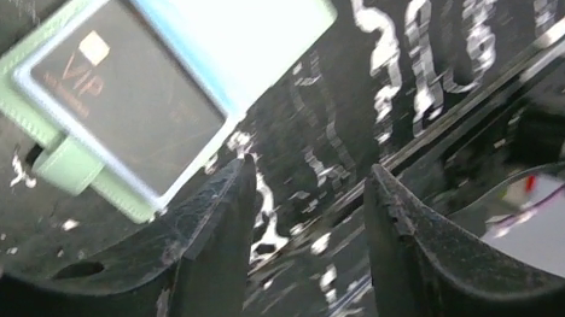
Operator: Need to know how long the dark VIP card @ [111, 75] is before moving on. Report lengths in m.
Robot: approx. 0.084 m
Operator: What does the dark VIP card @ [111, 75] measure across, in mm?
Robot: approx. 52 mm
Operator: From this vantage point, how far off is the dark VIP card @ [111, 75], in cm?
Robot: approx. 22.8 cm
